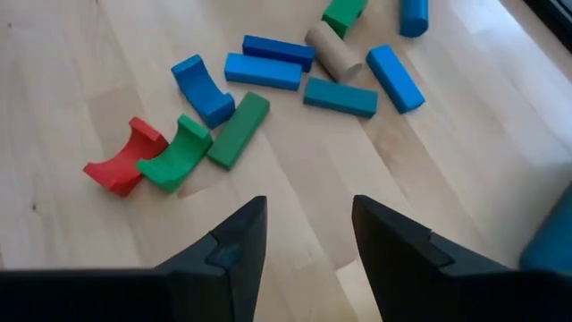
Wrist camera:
- measured depth of the plain wood cylinder (centimetres): 29
- TCP correction for the plain wood cylinder (centimetres): right by 4; up by 6
- the green bar forward offset from fingertips along the gripper's pointing direction (centimetres): 16
- the green bar lateral side vs the fingertips: left
